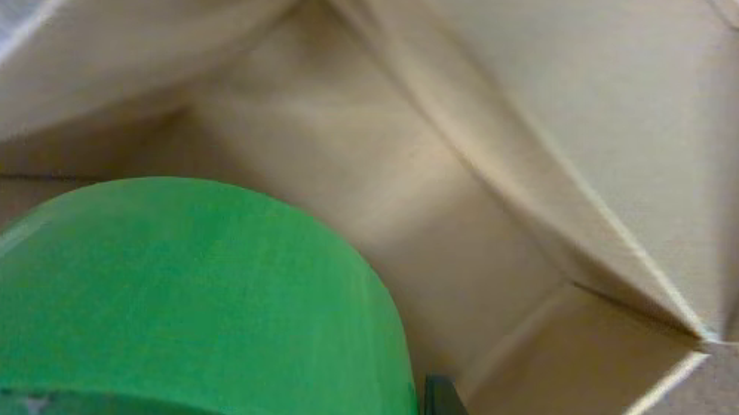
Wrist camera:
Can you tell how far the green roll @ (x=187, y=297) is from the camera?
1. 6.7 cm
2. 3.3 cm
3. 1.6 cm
1
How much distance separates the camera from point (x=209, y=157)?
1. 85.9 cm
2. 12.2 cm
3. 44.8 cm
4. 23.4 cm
4
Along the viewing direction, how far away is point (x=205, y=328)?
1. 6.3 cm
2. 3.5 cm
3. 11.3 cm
1
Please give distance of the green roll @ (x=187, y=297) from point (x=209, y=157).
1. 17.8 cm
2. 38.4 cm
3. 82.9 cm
1
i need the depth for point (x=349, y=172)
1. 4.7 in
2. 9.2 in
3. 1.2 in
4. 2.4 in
2
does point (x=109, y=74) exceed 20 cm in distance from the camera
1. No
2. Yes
1
